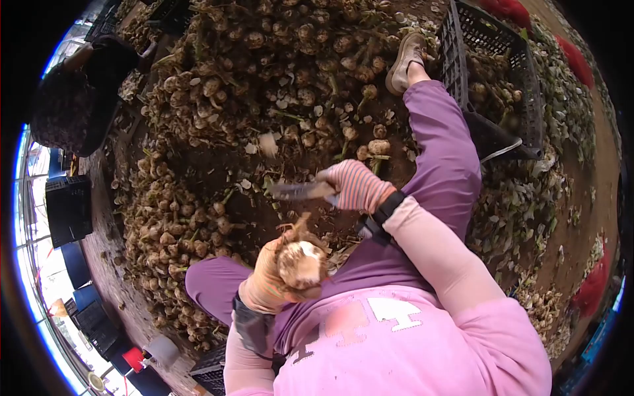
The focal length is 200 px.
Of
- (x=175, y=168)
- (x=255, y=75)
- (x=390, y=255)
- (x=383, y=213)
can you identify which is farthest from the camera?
(x=175, y=168)

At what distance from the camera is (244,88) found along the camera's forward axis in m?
0.460

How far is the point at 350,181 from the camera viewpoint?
0.324m

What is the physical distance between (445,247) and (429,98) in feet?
1.058

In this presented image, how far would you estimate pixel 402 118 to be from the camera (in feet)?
1.750

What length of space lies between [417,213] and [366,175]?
106 millimetres

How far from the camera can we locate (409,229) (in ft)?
0.954

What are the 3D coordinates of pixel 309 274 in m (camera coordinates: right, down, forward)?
(-0.014, 0.064, 0.183)

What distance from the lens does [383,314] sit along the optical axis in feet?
0.703

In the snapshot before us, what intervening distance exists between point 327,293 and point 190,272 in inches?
12.40

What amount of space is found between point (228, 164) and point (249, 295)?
53.3 centimetres

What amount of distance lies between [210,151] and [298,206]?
385 millimetres

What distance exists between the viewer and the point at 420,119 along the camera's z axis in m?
0.369

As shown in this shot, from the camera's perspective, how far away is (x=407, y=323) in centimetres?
18.6

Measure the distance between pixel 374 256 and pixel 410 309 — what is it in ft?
0.536

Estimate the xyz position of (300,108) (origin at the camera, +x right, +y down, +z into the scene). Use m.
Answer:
(-0.072, -0.300, 0.570)

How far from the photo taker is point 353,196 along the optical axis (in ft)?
1.075

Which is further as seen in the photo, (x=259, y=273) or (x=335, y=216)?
(x=335, y=216)

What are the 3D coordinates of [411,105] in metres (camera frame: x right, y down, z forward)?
(0.210, -0.240, 0.409)

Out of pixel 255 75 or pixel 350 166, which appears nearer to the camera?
pixel 350 166

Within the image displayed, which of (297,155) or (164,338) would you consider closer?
(297,155)

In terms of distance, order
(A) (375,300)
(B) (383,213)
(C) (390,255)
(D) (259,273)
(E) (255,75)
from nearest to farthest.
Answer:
(D) (259,273) → (A) (375,300) → (B) (383,213) → (C) (390,255) → (E) (255,75)

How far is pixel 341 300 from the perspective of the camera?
29.2 cm
